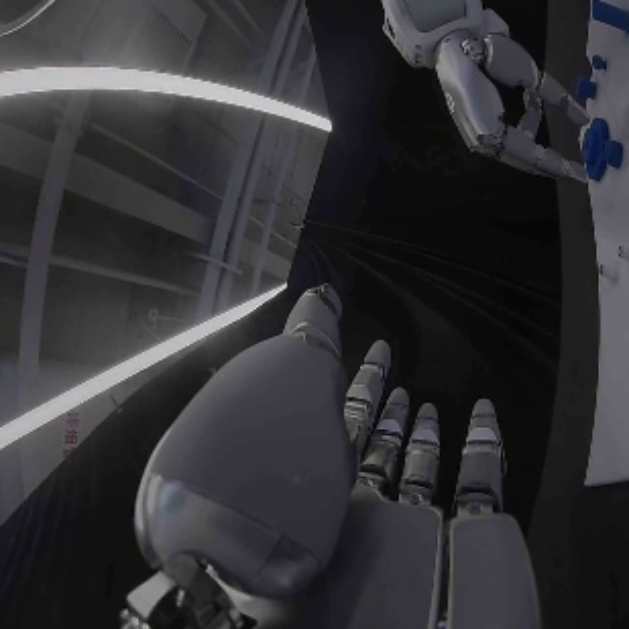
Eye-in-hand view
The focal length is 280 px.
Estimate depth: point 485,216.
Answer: 990 millimetres
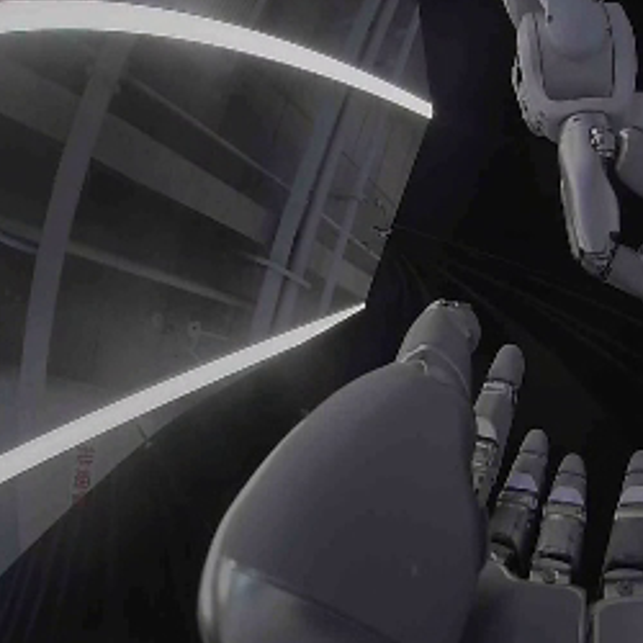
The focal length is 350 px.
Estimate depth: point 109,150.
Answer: 1776 millimetres
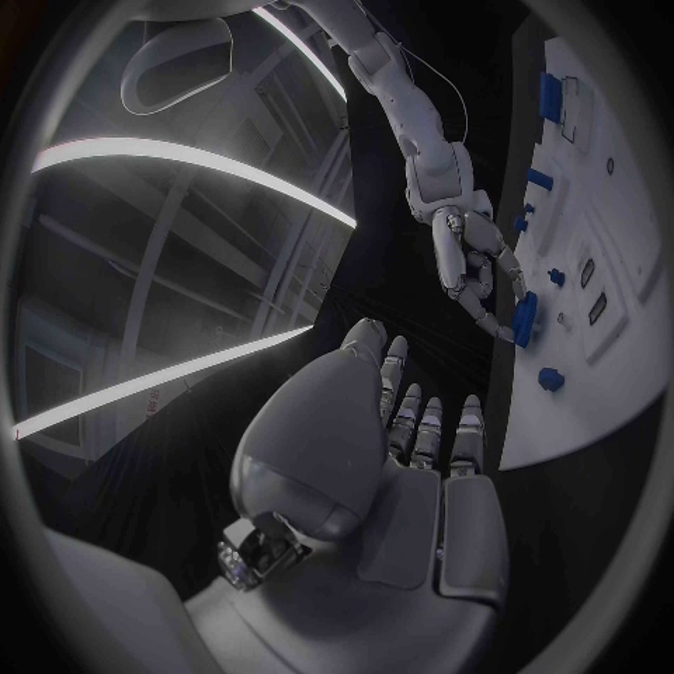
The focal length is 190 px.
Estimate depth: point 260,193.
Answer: 2127 millimetres
